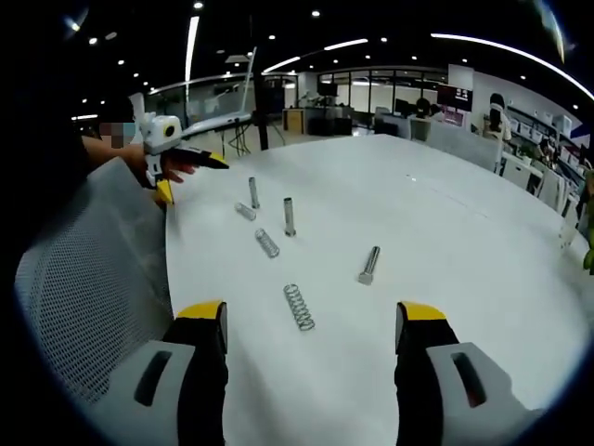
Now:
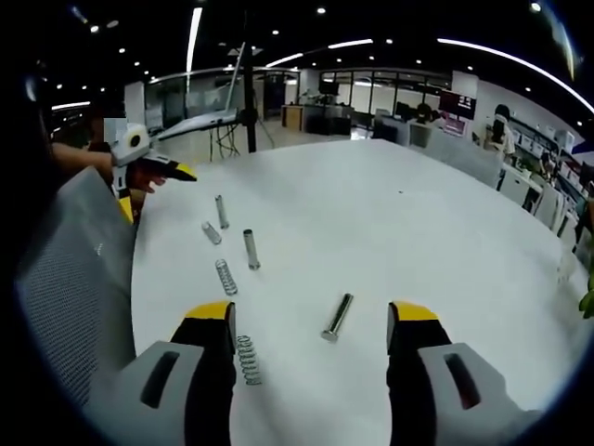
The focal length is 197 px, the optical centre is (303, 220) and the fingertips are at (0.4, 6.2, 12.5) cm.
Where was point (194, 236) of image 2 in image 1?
[228, 216]
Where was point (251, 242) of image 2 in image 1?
[289, 210]
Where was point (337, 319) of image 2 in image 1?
[370, 262]
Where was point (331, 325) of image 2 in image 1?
[366, 268]
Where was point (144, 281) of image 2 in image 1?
[181, 259]
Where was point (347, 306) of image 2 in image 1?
[376, 254]
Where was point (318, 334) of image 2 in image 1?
[354, 278]
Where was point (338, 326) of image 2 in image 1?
[372, 268]
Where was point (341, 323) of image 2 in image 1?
[374, 266]
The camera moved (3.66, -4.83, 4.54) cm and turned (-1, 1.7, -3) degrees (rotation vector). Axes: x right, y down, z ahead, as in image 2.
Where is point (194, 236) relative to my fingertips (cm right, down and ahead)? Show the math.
Match in image 1: (228, 216)
Lens distortion: too large to triangulate
Estimated depth ≈ 29.8 cm
Right of the camera ≈ -18.7 cm
Down from the camera ≈ 2.8 cm
Offset = (right, down, depth) - fingertips = (-18.7, 2.8, 29.8) - (0.4, 6.2, 12.5) = (-19.1, -3.4, 17.3) cm
If I closed now, would that point be between the fingertips? no
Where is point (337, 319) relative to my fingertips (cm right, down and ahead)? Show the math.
Match in image 1: (370, 262)
Lens distortion: too large to triangulate
Estimated depth ≈ 18.7 cm
Right of the camera ≈ 3.5 cm
Down from the camera ≈ 10.5 cm
Offset = (right, down, depth) - fingertips = (3.5, 10.5, 18.7) - (0.4, 6.2, 12.5) = (3.1, 4.3, 6.2) cm
If I closed now, would that point be between the fingertips? no
